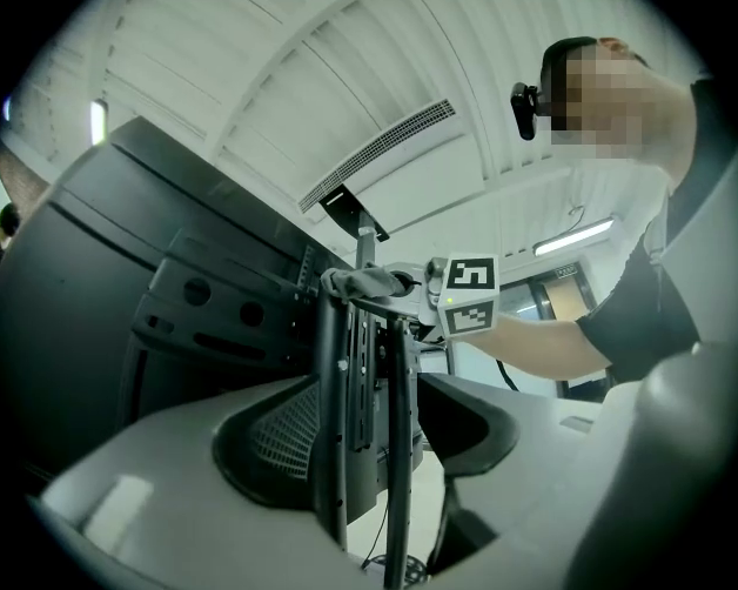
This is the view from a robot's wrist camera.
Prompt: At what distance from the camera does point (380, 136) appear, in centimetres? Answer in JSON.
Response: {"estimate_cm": 93.8}

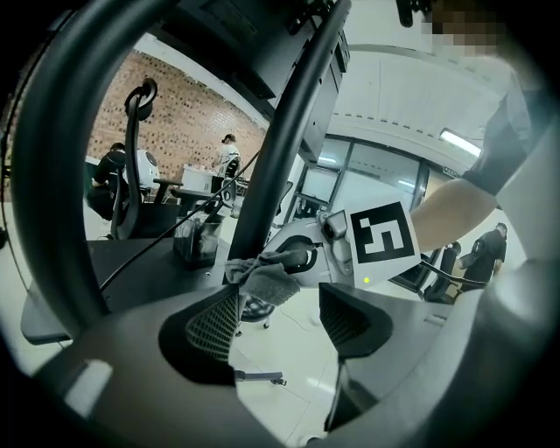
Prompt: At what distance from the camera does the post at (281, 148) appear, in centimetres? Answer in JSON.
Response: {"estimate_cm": 16.0}

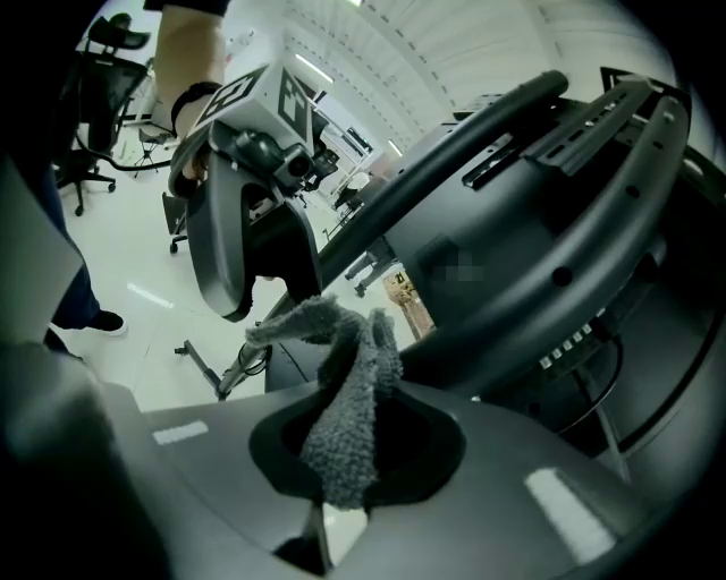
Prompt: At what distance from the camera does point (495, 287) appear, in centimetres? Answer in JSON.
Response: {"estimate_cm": 16.7}

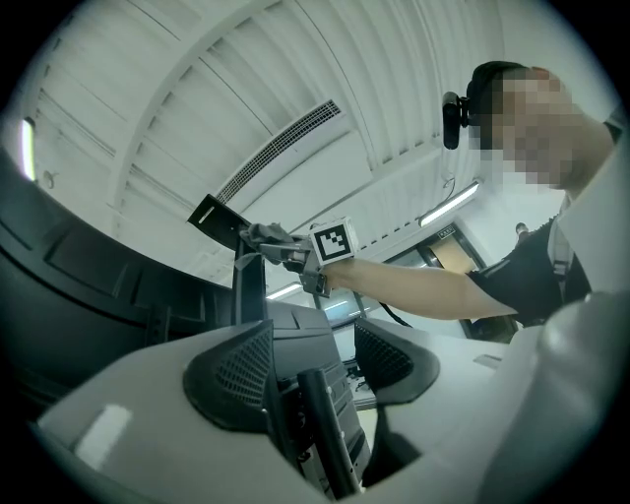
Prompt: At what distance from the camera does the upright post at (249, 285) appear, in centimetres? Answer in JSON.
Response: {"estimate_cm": 25.1}

